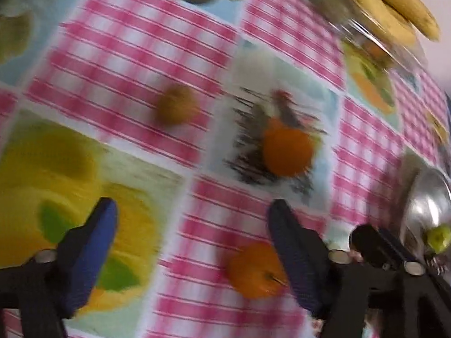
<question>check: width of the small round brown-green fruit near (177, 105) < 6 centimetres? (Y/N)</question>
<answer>Y</answer>
